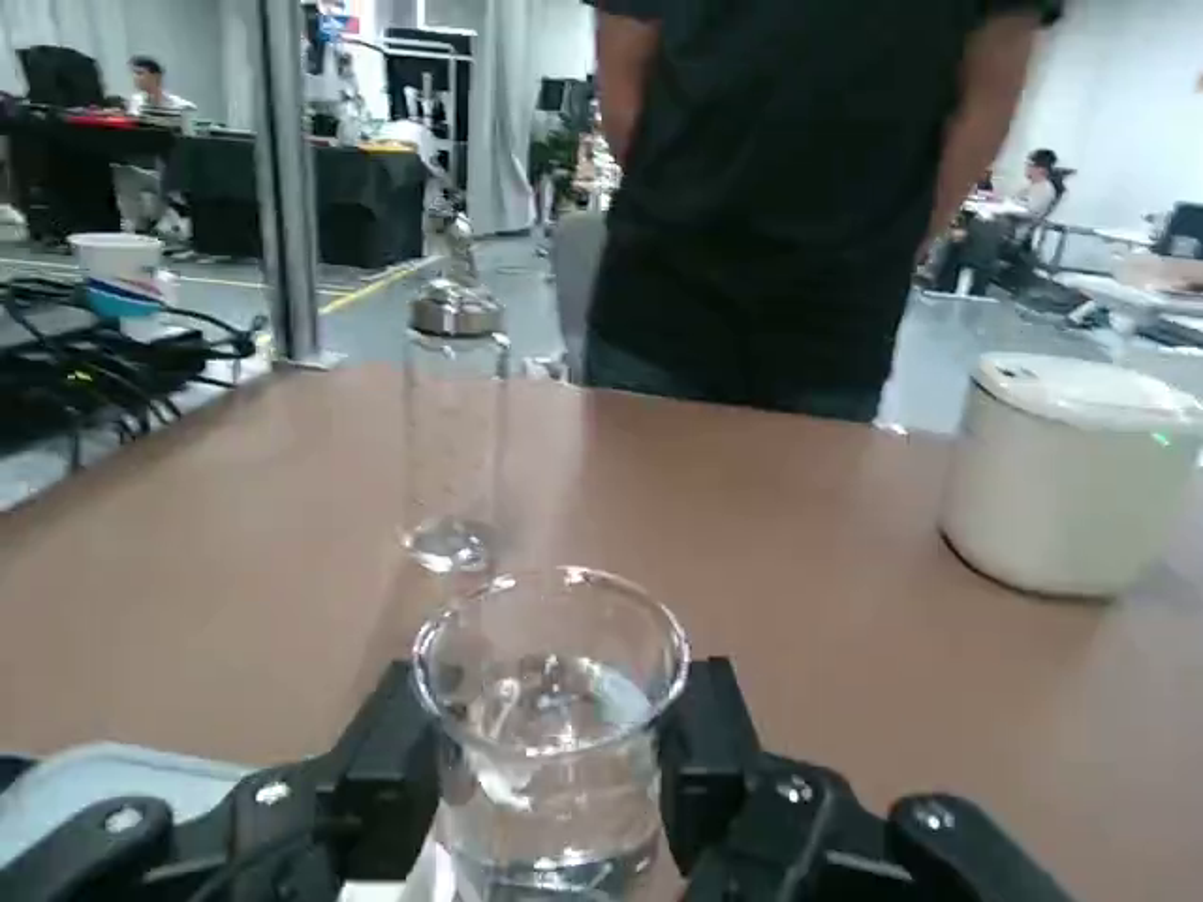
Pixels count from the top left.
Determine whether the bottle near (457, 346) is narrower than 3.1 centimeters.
No

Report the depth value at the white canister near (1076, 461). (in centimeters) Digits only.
44.6

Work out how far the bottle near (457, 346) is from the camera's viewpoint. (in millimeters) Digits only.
404

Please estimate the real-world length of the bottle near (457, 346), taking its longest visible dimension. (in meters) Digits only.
0.176

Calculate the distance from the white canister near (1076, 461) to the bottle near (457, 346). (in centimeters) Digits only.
38.0

